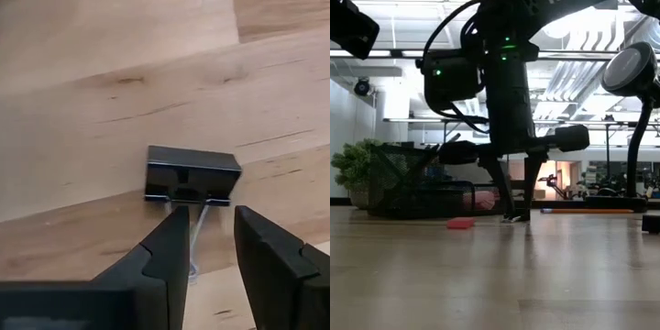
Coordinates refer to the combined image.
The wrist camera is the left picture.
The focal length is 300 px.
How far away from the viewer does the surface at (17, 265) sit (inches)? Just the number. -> 4.7
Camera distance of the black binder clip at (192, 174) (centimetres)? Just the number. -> 10.4
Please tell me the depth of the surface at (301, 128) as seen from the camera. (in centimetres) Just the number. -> 11.1
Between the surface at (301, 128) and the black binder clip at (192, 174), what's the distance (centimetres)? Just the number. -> 4.7
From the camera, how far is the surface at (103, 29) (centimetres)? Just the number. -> 10.0
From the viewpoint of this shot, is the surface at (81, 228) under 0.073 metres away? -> no
